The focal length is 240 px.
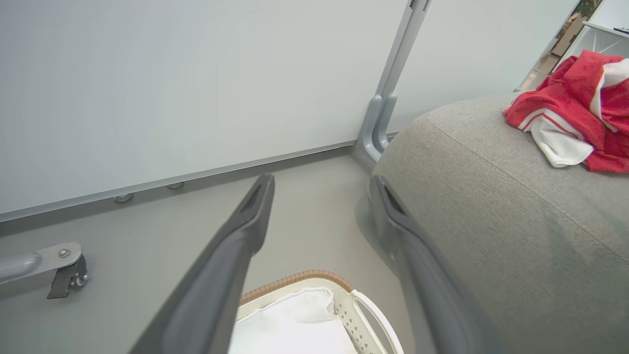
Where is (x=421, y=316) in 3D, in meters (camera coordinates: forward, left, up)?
(0.063, -0.028, -0.039)

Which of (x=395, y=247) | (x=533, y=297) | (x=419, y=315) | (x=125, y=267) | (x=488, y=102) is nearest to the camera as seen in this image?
(x=419, y=315)

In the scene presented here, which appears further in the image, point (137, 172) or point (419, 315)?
point (137, 172)

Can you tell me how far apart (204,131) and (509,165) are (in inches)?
21.42

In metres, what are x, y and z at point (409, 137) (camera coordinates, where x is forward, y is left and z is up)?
(0.453, -0.177, 0.060)

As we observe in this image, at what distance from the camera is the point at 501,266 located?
34.0 centimetres

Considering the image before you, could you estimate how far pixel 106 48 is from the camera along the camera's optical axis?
33.1 centimetres

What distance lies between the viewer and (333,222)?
0.619 metres

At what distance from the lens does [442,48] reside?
71.5 centimetres

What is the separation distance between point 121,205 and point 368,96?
68.5cm

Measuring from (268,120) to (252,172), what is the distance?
19.3cm

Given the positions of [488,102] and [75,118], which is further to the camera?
[488,102]

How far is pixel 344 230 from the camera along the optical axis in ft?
1.998

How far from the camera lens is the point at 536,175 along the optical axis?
0.332 m

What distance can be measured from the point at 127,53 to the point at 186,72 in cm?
8.7

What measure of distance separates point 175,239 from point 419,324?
1.836ft

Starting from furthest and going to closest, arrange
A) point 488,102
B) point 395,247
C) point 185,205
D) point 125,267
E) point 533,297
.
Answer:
point 185,205 > point 488,102 > point 125,267 > point 533,297 > point 395,247

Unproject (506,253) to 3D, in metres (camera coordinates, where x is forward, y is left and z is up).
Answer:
(0.333, -0.272, -0.119)

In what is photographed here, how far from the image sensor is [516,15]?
0.789 metres

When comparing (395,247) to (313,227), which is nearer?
(395,247)

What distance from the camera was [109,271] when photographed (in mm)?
433

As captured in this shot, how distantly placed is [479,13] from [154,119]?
2.957 ft

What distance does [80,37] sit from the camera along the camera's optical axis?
30.7 centimetres
